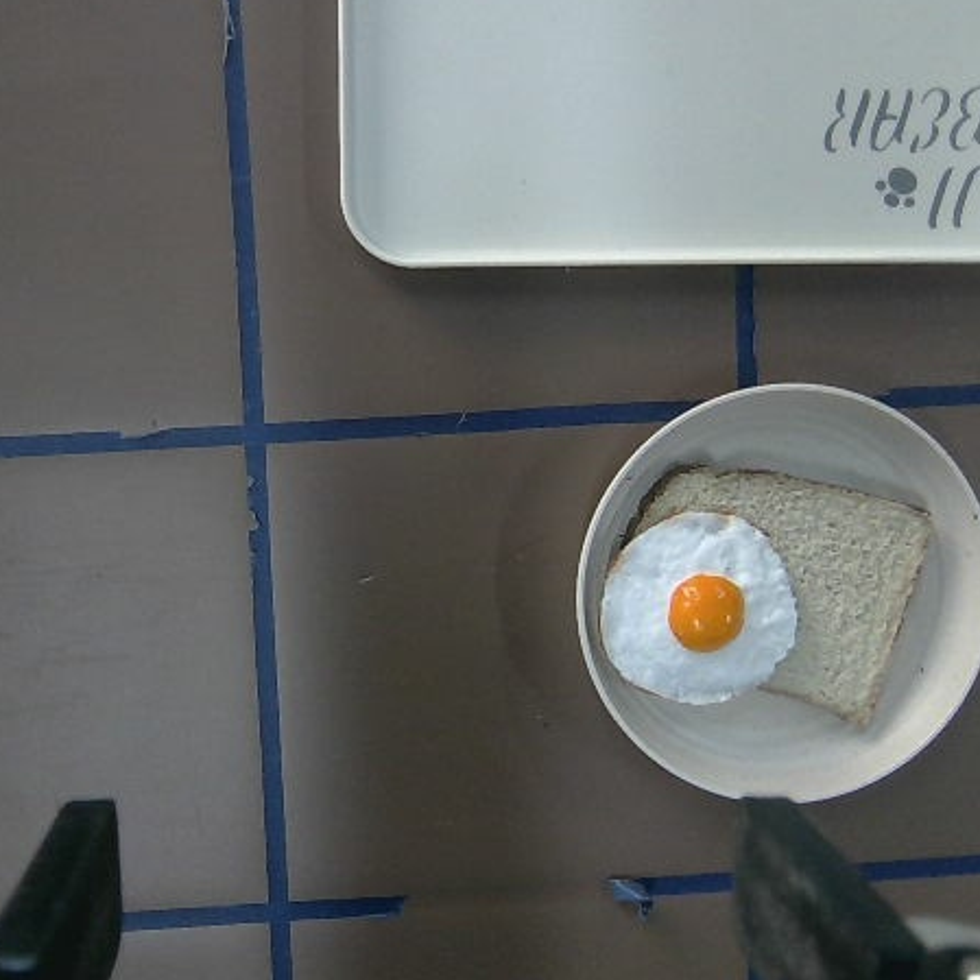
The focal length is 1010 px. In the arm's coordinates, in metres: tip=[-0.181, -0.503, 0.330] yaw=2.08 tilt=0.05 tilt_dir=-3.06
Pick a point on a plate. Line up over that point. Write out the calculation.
Plate: pixel (793, 769)
Where the gripper would land: (351, 538)
Gap right in the image ≈ 0.214 m
Gap up in the image ≈ -0.114 m
Image right, in the arm's axes = (cos(yaw), sin(yaw)) = (cos(2.08), sin(2.08)) = (-0.487, 0.873)
Image up, in the arm's axes = (-sin(yaw), cos(yaw)) = (-0.873, -0.487)
Move = gap right * image right + gap up * image up = 0.214 * (-0.487, 0.873) + (-0.114) * (-0.873, -0.487) = (-0.005, 0.242) m
Target = tip + move = (-0.181, -0.503) + (-0.005, 0.242) = (-0.186, -0.261) m
Distance to move = sqrt((-0.005)^2 + 0.242^2) = 0.242 m
Lined up before the move (within 0.02 m)? 0.242 >= 0.02, so no
